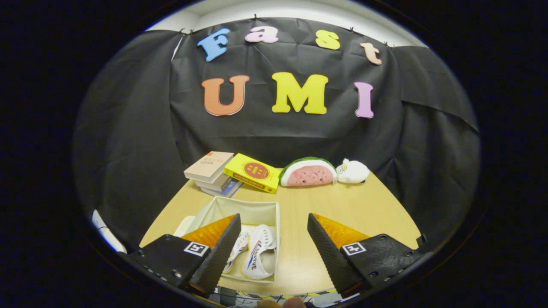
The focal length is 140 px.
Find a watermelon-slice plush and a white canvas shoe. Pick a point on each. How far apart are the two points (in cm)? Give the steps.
Watermelon-slice plush: at (311, 171), depth ≈ 63.0 cm
White canvas shoe: at (240, 245), depth ≈ 29.9 cm
Offset in the image plane ≈ 33.1 cm
Depth offset = 63.0 - 29.9 = 33.1 cm
Total distance = √(offset in the image plane² + depth offset²) = √(33.1² + 33.1²) = 46.8 cm
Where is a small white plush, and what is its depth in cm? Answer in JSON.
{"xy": [352, 171], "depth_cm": 63.5}
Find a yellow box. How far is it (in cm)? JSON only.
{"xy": [246, 169], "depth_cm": 63.9}
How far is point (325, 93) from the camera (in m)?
0.76
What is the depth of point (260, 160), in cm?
92.9
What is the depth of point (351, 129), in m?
0.84
